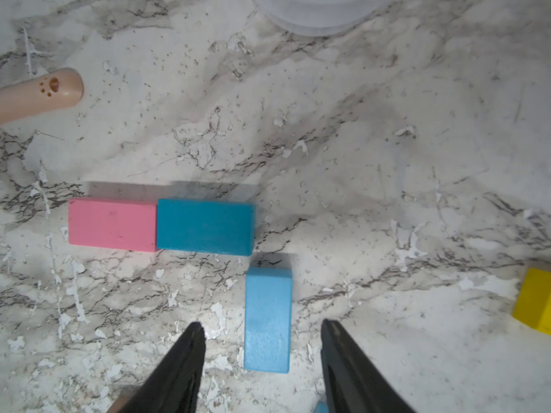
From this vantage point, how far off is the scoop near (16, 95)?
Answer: That's 14.0 centimetres.
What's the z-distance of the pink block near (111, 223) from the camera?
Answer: Roughly 13.9 centimetres.
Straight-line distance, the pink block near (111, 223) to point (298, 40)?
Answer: Close to 15.8 centimetres.
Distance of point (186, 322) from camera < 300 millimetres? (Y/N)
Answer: Y.
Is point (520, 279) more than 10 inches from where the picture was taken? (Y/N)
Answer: N.
